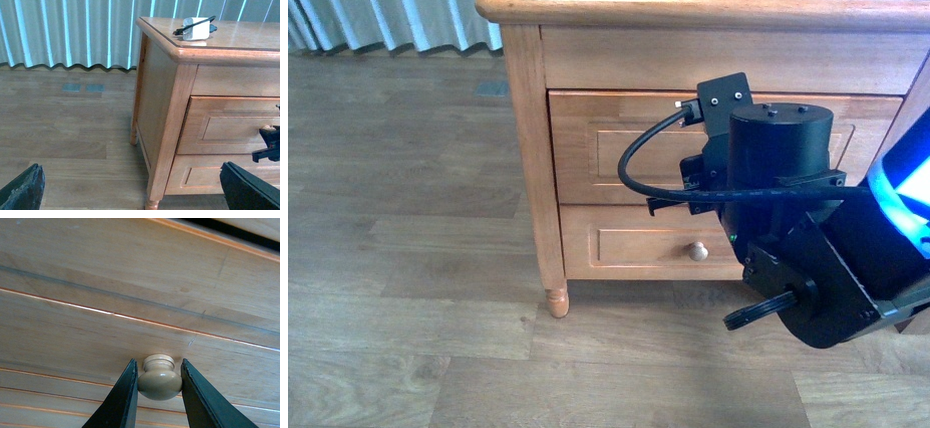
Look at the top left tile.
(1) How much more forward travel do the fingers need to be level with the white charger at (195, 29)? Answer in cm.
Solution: approximately 34.8 centimetres
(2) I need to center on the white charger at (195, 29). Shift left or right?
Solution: right
